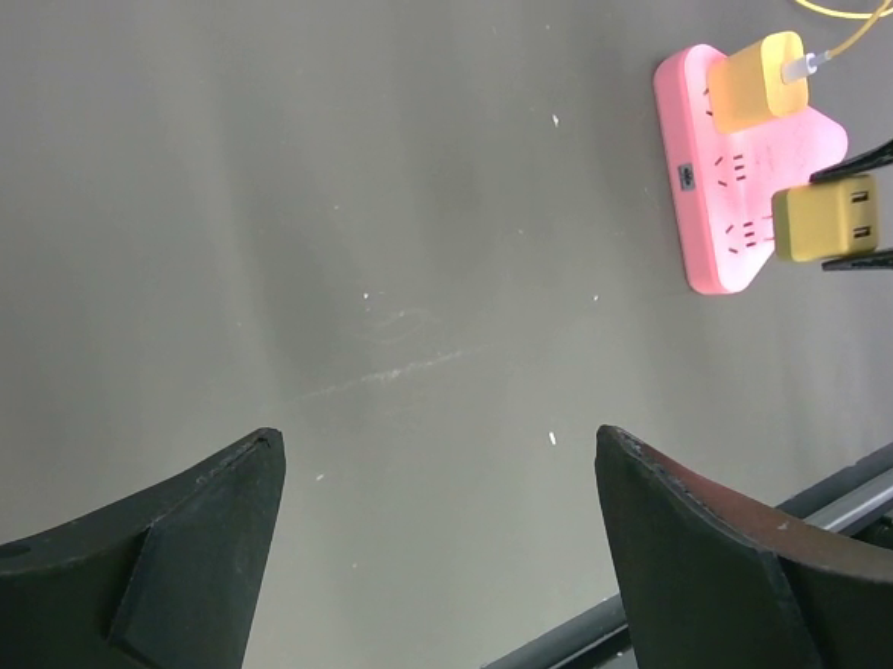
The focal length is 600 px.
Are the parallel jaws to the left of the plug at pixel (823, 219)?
yes
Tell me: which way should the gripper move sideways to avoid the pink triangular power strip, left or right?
left
